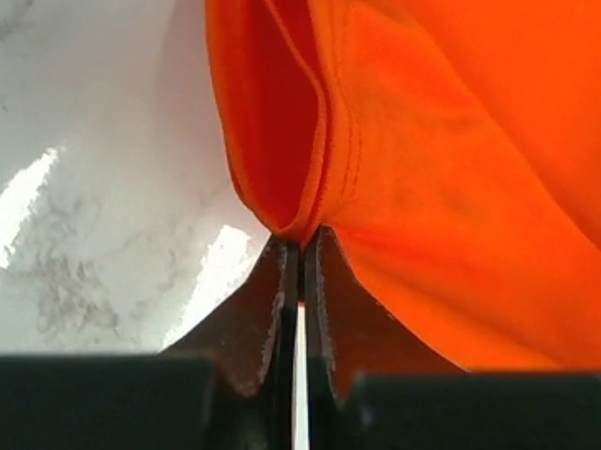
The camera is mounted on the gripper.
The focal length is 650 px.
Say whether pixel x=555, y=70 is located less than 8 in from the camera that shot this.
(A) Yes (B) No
(B) No
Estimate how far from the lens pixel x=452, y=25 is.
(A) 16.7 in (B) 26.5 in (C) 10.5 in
(C) 10.5 in
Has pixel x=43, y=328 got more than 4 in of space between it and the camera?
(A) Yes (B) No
(A) Yes
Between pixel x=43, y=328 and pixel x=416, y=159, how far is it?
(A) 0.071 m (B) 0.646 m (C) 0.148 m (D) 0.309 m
(C) 0.148 m
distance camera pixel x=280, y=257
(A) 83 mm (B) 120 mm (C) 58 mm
(B) 120 mm
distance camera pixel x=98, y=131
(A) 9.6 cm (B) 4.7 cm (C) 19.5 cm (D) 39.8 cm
(C) 19.5 cm
